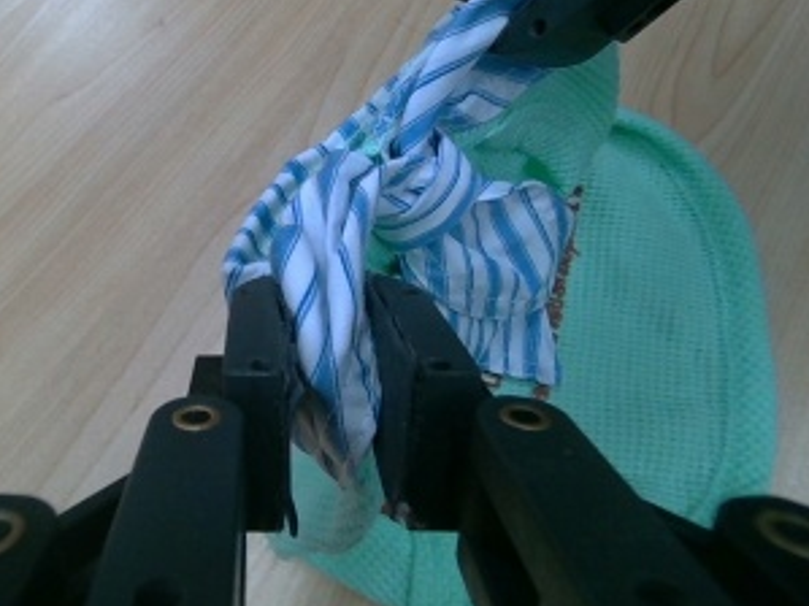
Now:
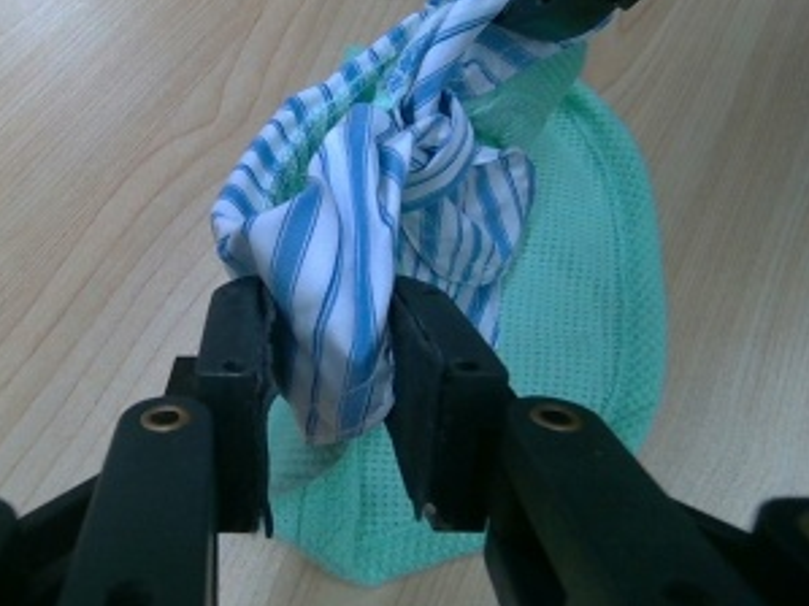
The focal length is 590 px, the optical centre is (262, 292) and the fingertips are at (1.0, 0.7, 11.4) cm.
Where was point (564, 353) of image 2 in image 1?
[661, 420]
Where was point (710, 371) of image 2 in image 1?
out of view
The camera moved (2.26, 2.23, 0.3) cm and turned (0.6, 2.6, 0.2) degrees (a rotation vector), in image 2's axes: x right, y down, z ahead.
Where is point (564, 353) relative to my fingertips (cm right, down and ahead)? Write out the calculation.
Same point in image 1: (661, 420)
Lens distortion: small
Without the rotation = (661, 420) rotated by (-0.6, -2.6, -0.2) degrees = (624, 421)
Disparity in y = 421 - 353 = 68 px
Pixels from centre = 421 - 292 = 129 px
Depth = (focal length * move down - pixels from centre * move ahead) / disparity = (590 * 2.23 - 129 * 0.3) / 68 = (1315.7 - 38.7) / 68 = 1277 / 68 = 18.8 cm
Right of the camera = (x - centre x) * depth / focal length = (564 - 262) * 18.8 / 590 = 9.6 cm
Down from the camera = (y - centre y) * depth / focal length = (353 - 292) * 18.8 / 590 = 1.9 cm
Offset = (right, down, depth) - fingertips = (9.6, 1.9, 18.8) - (1.0, 0.7, 11.4) = (8.6, 1.2, 7.4) cm
Would the fingertips close on that exact spot? no
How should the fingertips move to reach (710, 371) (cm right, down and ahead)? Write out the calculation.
Same point in image 1: out of view, so can't triangulate
Estimated depth ≈ 18.0 cm
Right of the camera ≈ 13.8 cm
Down from the camera ≈ 2.5 cm
Offset = (right, down, depth) - fingertips = (13.8, 2.5, 18.0) - (1.0, 0.7, 11.4) = (12.8, 1.8, 6.6) cm
Would the fingertips close on that exact spot? no
